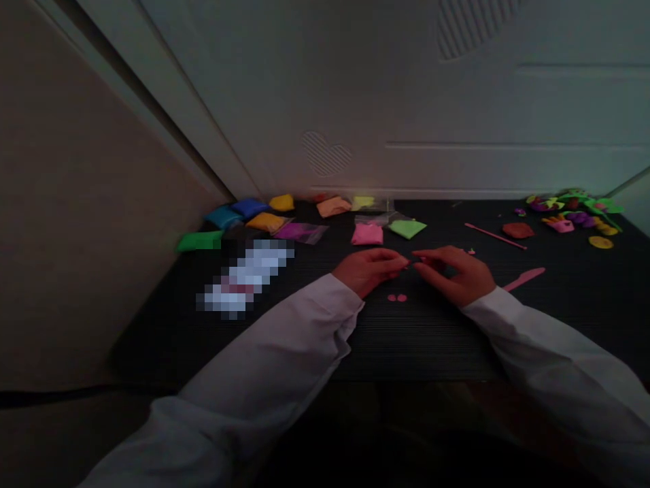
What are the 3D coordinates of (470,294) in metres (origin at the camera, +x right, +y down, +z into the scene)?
(0.155, 0.072, 0.206)

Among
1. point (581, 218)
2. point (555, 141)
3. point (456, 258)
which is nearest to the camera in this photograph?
point (456, 258)

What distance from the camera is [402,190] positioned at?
41.0 centimetres

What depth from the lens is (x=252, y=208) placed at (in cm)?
42.1

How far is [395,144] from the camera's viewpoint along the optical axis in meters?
0.41

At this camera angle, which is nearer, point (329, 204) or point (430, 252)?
point (430, 252)

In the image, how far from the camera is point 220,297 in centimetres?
32.3

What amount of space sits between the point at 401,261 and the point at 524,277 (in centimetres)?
20.9

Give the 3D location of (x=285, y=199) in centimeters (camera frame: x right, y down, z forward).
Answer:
(-7.2, -11.3, 43.7)

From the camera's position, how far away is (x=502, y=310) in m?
0.19

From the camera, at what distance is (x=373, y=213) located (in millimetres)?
391

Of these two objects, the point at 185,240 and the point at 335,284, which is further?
the point at 185,240

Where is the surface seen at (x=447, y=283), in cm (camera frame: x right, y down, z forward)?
(13.5, 5.8, 21.6)

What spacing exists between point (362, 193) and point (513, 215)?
0.29m

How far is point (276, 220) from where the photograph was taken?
0.40 m

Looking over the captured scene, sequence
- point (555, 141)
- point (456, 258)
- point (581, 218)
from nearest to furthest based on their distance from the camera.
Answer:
point (456, 258)
point (581, 218)
point (555, 141)

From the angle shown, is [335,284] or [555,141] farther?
[555,141]

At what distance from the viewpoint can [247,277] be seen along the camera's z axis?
33.6 centimetres

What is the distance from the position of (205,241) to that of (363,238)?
259mm

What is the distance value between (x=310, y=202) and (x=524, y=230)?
1.274 feet

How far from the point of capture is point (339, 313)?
240mm

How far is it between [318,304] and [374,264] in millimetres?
84

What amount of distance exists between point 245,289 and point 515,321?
33.4 centimetres
